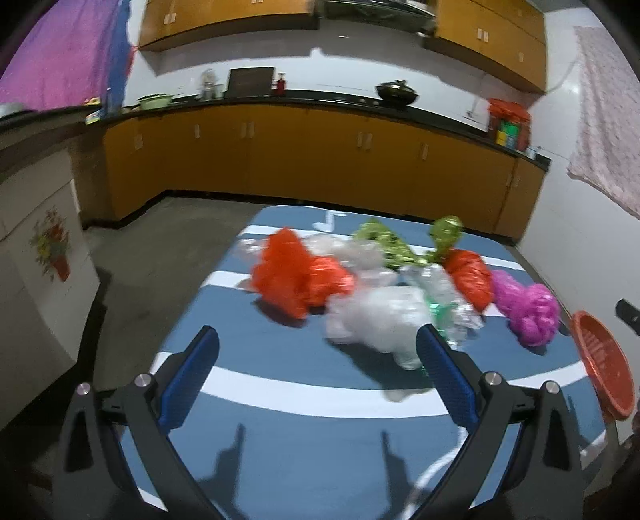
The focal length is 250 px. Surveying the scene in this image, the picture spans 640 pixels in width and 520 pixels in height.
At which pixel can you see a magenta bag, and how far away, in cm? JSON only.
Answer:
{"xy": [528, 310], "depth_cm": 23.2}

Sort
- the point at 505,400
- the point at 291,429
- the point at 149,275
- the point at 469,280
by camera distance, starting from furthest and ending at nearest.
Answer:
the point at 149,275 > the point at 469,280 > the point at 291,429 > the point at 505,400

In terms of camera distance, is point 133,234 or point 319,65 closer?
point 133,234

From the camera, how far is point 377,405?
183 mm

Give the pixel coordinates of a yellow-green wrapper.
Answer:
(384, 244)

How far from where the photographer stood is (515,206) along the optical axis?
1452 mm

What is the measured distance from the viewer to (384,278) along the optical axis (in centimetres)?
25.2

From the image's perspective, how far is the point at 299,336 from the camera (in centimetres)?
24.1

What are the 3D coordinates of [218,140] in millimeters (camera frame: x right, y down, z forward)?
(-707, -843, 1464)

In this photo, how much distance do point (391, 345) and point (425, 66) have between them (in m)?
2.254

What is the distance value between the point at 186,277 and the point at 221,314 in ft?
3.170

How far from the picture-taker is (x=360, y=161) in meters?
1.480

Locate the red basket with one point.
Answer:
[604,364]

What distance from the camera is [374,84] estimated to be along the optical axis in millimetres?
1585

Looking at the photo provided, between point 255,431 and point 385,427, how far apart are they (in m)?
0.106

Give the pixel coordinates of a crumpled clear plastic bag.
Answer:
(376, 320)

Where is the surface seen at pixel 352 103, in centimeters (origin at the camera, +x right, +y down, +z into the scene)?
(20.9, -100.9, 132.3)

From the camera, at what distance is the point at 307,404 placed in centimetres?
18.0

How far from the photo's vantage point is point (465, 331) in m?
0.254

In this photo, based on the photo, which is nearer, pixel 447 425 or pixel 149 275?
pixel 447 425

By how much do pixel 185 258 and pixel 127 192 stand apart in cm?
78.7

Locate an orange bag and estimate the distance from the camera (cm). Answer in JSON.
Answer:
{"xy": [296, 276], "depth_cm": 24.0}
